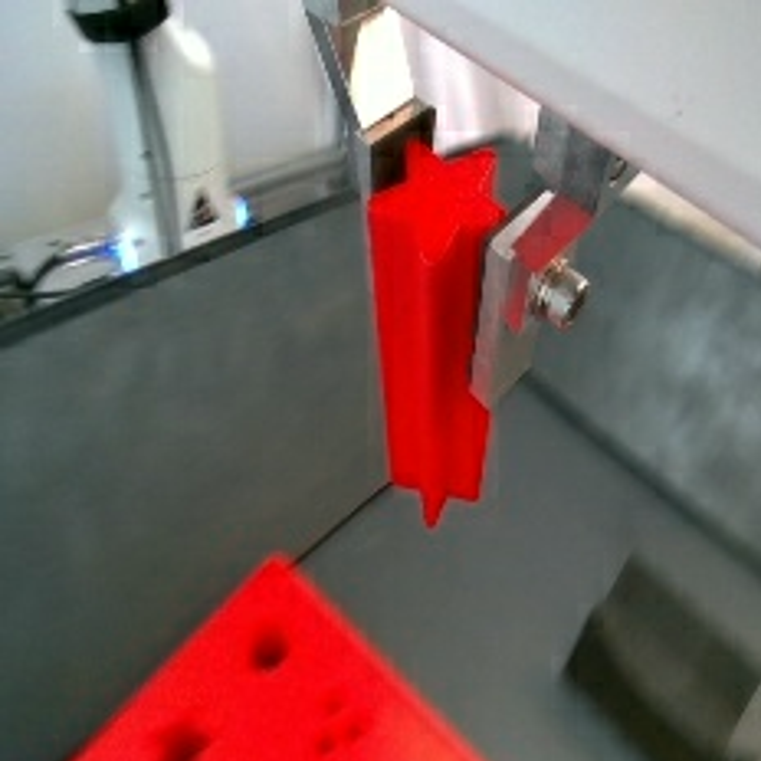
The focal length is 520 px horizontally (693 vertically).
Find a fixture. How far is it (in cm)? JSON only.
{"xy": [677, 674], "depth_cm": 43.1}
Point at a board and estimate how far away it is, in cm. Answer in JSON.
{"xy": [280, 729], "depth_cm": 33.0}
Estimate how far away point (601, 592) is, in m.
0.48
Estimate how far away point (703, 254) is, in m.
0.58
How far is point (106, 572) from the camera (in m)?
0.37
